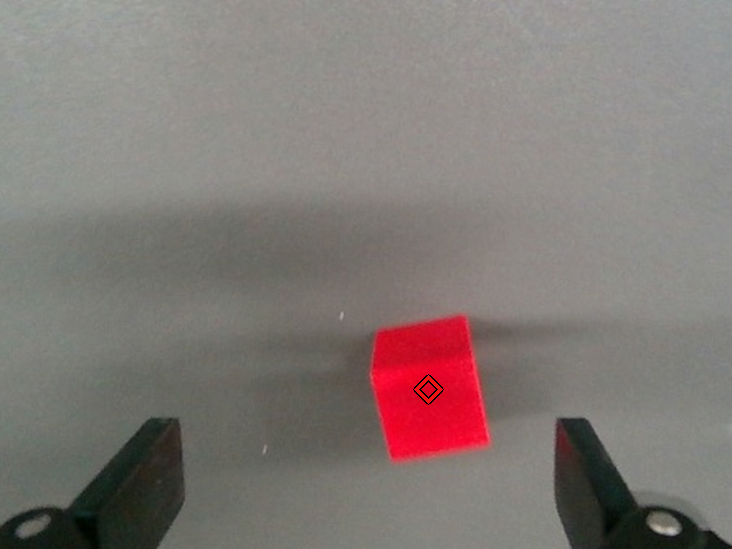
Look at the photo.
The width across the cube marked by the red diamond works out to 34 millimetres.
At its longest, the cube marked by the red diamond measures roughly 49 millimetres.
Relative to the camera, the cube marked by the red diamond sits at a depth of 205 millimetres.
